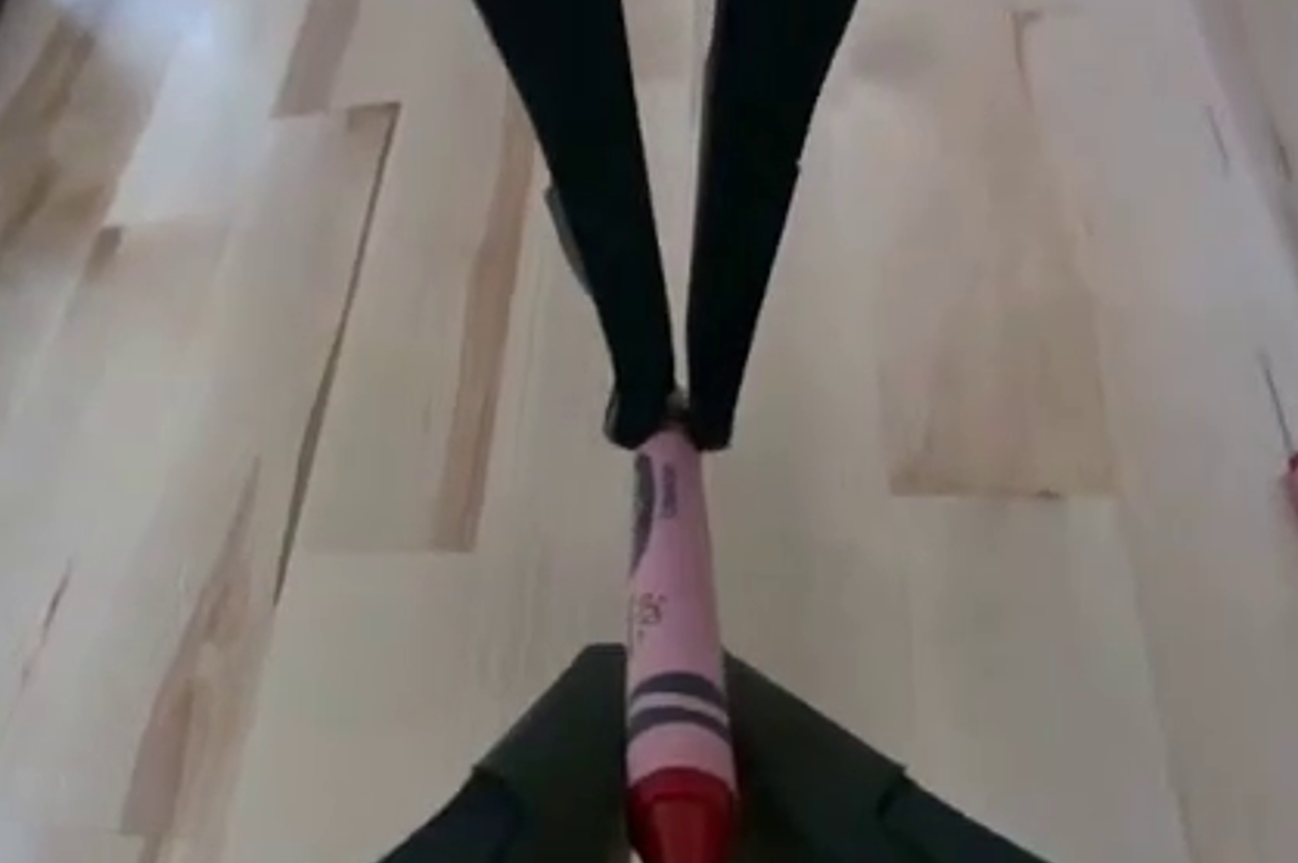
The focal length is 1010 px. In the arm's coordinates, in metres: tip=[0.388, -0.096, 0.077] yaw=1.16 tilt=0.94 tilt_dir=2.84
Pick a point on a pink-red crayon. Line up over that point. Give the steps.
Pink-red crayon: at (653, 585)
Where the gripper would land: (660, 690)
Gap right in the picture ≈ 0.000 m
Gap up in the picture ≈ 0.008 m
Picture right, in the arm's axes = (cos(yaw), sin(yaw)) = (cos(1.16), sin(1.16)) = (0.399, 0.917)
Picture up, in the arm's axes = (-sin(yaw), cos(yaw)) = (-0.917, 0.399)
Move = gap right · picture right + gap up · picture up = 0.000 · (0.399, 0.917) + 0.008 · (-0.917, 0.399) = (-0.007, 0.003) m
Target = tip + move = (0.388, -0.096) + (-0.007, 0.003) = (0.381, -0.093) m
Length of the move = √((-0.007)² + 0.003²) = 0.008 m
Lined up already (within 0.02 m)? 0.008 < 0.02, so yes
